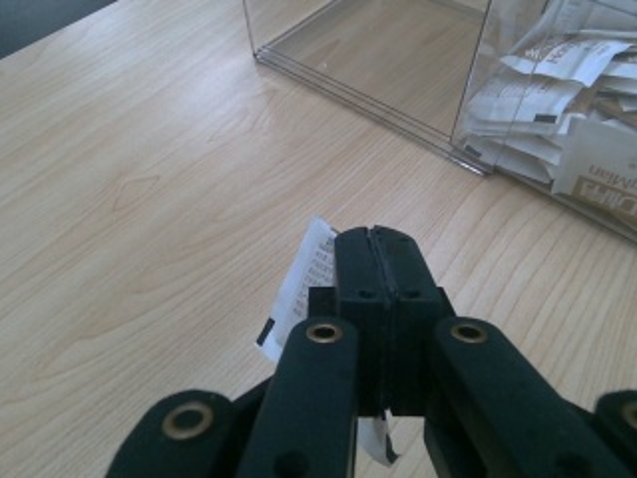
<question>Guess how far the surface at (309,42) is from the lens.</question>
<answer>31.8 cm</answer>
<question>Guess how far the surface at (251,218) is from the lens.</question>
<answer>23.2 cm</answer>
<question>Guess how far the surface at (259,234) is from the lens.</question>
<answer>22.6 cm</answer>
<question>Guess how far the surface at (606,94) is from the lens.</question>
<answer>20.1 cm</answer>
